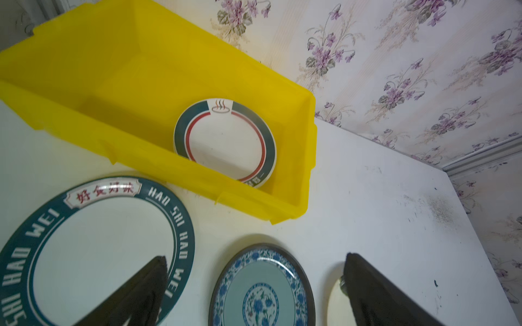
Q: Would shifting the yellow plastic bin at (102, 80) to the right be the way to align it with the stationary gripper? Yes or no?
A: yes
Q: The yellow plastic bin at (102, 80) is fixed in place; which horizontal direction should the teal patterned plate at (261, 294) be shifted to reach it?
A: left
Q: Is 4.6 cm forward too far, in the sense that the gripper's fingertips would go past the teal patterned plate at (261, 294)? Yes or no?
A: no
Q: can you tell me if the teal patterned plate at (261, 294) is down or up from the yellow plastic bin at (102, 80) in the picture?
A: down
